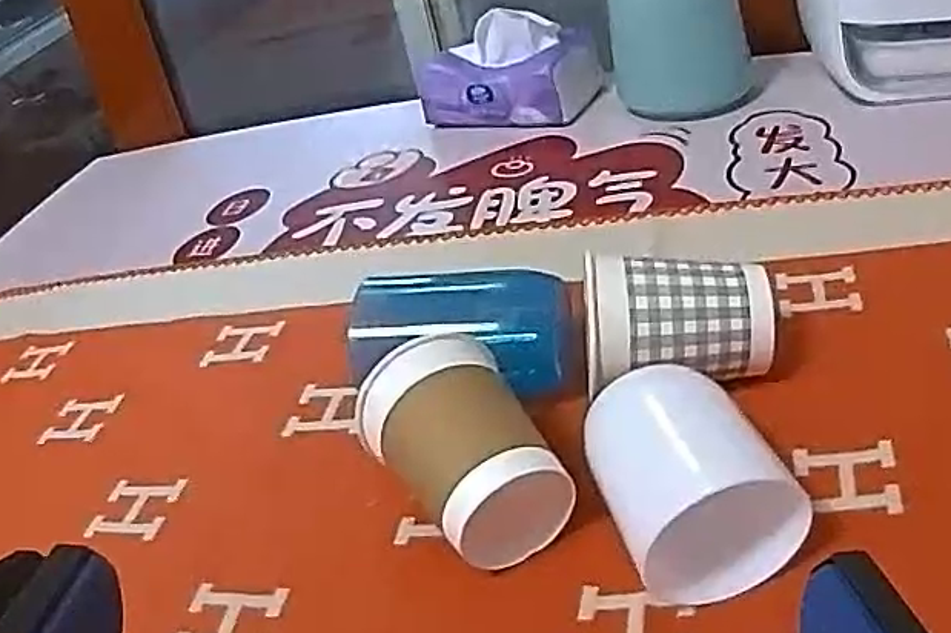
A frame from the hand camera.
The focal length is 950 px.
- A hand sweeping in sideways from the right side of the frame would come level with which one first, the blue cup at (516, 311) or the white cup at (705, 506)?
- the white cup
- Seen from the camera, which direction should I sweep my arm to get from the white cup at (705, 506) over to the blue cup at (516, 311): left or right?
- left
